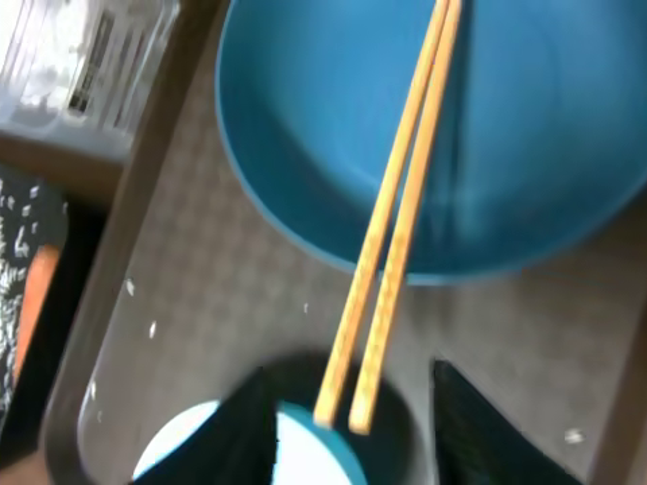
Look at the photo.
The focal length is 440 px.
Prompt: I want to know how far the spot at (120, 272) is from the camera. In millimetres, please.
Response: approximately 281 millimetres

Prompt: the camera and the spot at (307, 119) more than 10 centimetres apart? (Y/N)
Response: Y

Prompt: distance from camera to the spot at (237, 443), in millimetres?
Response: approximately 68 millimetres

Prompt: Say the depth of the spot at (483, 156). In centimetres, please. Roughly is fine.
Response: approximately 21 centimetres

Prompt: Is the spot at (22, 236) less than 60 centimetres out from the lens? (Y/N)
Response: Y

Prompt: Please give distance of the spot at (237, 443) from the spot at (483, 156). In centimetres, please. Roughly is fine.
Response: approximately 18 centimetres

